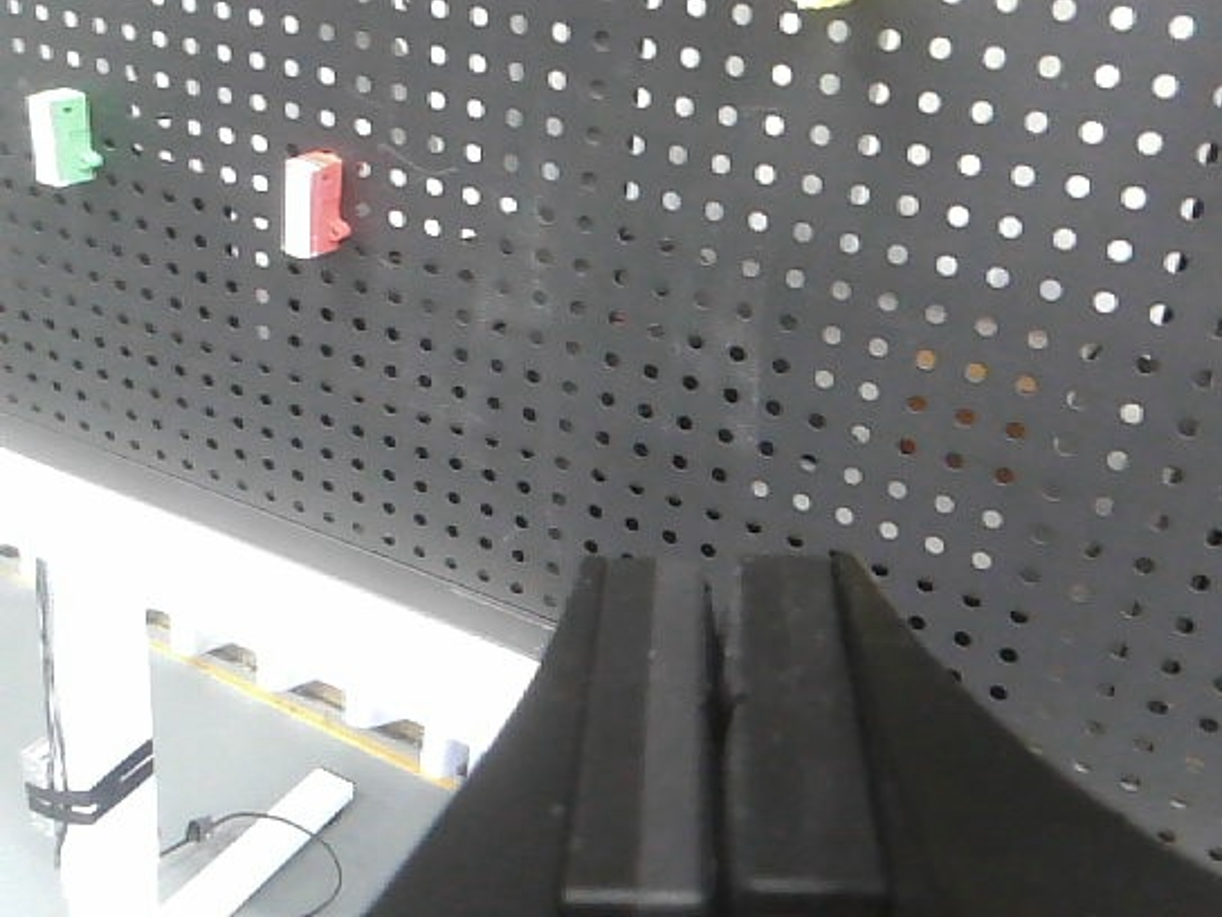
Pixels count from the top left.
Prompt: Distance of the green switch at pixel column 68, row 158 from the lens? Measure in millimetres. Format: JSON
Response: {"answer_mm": 456}

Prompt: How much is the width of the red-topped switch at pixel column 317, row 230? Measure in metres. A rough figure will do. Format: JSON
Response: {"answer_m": 0.02}

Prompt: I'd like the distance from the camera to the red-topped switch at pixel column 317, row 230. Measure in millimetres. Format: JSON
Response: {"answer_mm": 418}

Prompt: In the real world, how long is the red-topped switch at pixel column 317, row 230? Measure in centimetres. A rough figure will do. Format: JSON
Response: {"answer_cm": 4}

